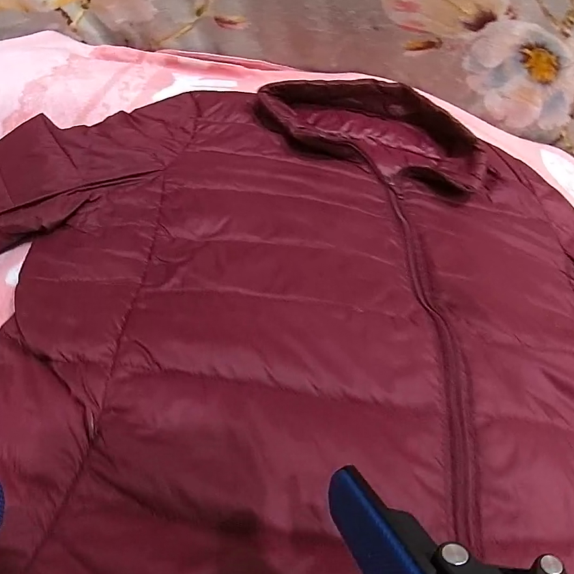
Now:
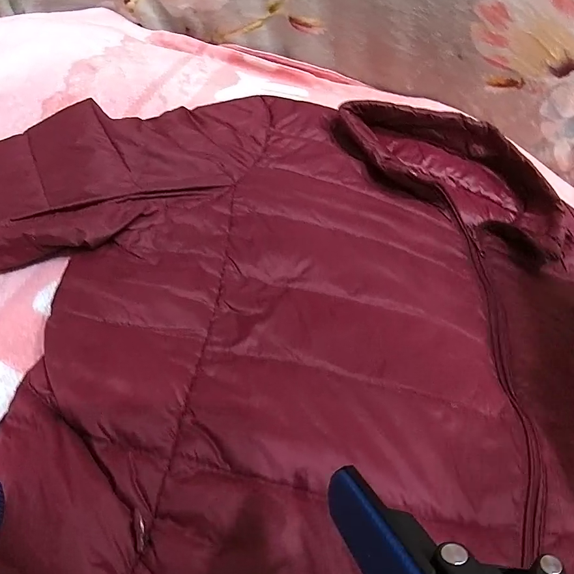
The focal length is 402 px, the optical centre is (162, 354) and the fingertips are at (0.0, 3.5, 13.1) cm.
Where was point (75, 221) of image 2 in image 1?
[34, 212]
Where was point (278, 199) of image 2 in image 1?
[203, 175]
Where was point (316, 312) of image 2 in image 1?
[231, 254]
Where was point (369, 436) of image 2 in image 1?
[276, 337]
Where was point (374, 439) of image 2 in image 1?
[281, 338]
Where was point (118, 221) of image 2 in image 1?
[68, 208]
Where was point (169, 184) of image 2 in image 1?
[110, 175]
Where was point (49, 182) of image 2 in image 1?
[12, 186]
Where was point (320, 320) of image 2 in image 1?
[234, 259]
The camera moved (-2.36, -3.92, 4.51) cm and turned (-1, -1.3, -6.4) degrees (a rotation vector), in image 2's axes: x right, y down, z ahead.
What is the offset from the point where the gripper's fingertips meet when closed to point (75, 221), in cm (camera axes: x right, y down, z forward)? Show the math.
Match in image 1: (34, 212)
Lens distortion: too large to triangulate
Depth ≈ 23.2 cm
Right of the camera ≈ -5.4 cm
Down from the camera ≈ -8.1 cm
From the fingertips = (right, down, depth) − fingertips = (-5.4, -8.1, 23.2) − (0.0, 3.5, 13.1) = (-5.4, -11.6, 10.1) cm
Is that point where the fingertips would close? no
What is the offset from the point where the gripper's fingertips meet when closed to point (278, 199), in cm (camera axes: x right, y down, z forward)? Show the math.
Match in image 1: (203, 175)
Lens distortion: too large to triangulate
Depth ≈ 25.0 cm
Right of the camera ≈ 7.8 cm
Down from the camera ≈ -10.5 cm
From the fingertips = (right, down, depth) − fingertips = (7.8, -10.5, 25.0) − (0.0, 3.5, 13.1) = (7.8, -14.0, 11.9) cm
Is that point where the fingertips would close? no
